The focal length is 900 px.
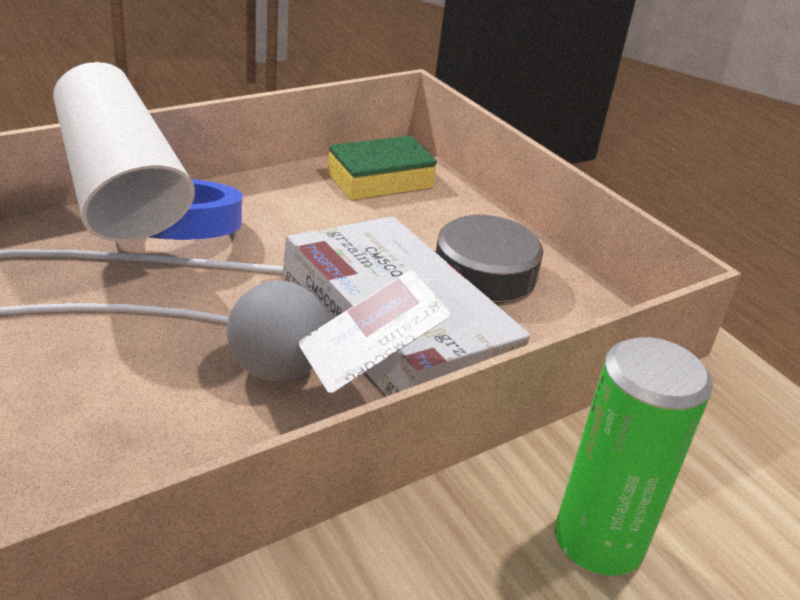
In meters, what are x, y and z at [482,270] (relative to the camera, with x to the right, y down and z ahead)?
(0.063, -0.022, 0.680)

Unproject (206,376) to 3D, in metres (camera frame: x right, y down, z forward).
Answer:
(-0.129, 0.051, 0.597)

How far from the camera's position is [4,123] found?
7.817 feet

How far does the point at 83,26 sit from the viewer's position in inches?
118.63

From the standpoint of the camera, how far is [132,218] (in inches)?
25.91

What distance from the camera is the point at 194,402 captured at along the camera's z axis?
0.576 m

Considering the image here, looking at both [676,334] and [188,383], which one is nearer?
[188,383]

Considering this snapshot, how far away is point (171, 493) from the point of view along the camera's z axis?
42.8cm

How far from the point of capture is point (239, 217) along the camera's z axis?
0.716 m

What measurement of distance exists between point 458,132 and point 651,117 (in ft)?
7.206

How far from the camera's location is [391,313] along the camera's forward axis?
1.808 ft

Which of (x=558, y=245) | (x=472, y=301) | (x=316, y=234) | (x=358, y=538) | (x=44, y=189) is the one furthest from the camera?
(x=558, y=245)

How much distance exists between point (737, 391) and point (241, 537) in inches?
14.77

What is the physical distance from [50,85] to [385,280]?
2.294 metres

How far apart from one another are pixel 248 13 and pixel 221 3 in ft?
2.582

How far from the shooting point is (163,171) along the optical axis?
0.663 meters

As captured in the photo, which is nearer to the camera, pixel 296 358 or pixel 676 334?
pixel 296 358
